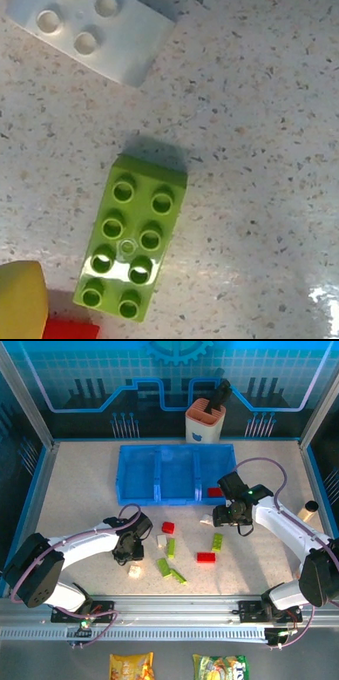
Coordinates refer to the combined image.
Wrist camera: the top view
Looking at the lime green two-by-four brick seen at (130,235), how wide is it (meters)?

Around 0.031 m, I'd say.

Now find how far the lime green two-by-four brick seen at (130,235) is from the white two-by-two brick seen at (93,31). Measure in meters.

That's roughly 0.083 m.

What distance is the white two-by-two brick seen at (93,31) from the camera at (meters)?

Looks like 0.174 m.

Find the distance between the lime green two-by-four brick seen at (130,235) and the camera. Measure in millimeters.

Roughly 187 mm.

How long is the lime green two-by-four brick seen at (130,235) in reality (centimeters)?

6.5 cm, roughly.

